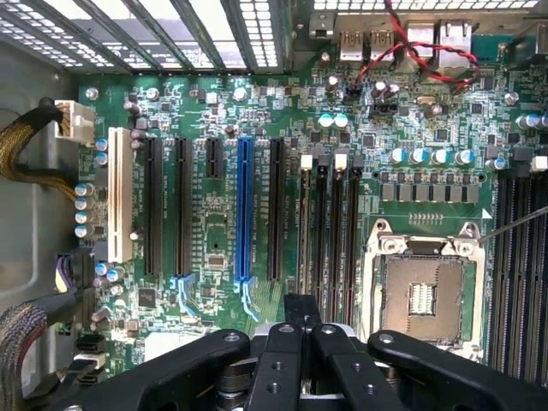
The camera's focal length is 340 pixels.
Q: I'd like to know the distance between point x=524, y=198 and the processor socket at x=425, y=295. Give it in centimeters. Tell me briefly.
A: Estimated: 8.6 cm.
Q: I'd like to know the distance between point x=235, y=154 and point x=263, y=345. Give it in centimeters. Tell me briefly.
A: Estimated: 14.0 cm.
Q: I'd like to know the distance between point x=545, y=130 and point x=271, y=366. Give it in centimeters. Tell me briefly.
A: Estimated: 22.9 cm.
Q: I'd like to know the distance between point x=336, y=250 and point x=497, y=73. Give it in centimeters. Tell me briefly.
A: Estimated: 15.0 cm.
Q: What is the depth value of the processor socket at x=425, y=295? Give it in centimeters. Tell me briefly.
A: Approximately 21.7 cm.
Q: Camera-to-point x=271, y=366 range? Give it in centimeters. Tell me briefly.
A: Looks like 8.5 cm.
